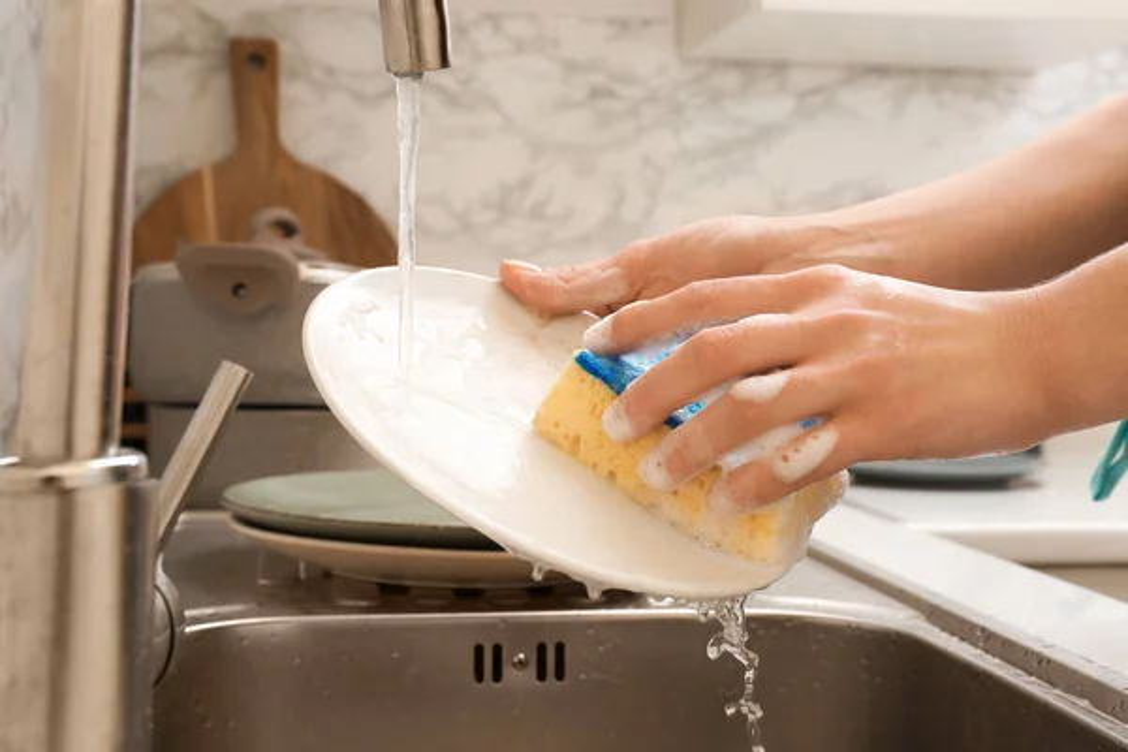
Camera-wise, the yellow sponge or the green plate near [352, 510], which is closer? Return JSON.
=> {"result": "yellow sponge"}
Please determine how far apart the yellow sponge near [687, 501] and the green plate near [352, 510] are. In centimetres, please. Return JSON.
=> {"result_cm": 26.0}
